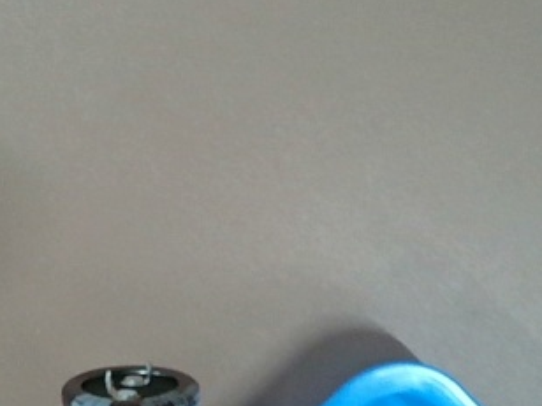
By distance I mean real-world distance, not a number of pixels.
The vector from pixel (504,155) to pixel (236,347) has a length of 15 centimetres.
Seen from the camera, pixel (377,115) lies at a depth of 31 centimetres.
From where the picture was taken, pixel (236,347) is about 31 centimetres away.
